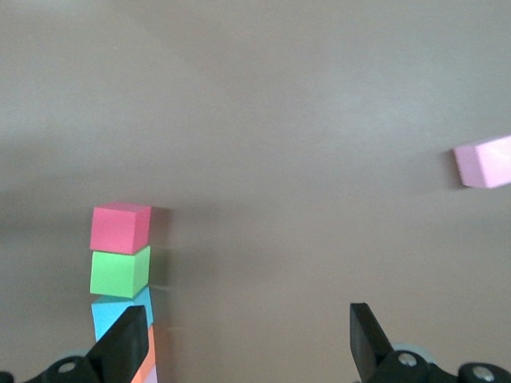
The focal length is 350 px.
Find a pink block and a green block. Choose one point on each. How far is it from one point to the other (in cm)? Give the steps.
Pink block: at (490, 163), depth: about 45.0 cm
Green block: at (120, 275), depth: about 47.2 cm
Gap across the image: about 51.8 cm
Depth gap = 47.2 - 45.0 = 2.2 cm
Total distance = sqrt(gap across the image^2 + depth gap^2) = sqrt(51.8^2 + 2.2^2) = 51.8 cm
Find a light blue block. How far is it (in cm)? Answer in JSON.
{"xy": [108, 307], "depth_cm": 47.7}
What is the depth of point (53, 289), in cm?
53.9
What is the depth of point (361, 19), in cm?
49.7
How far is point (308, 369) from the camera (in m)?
0.54
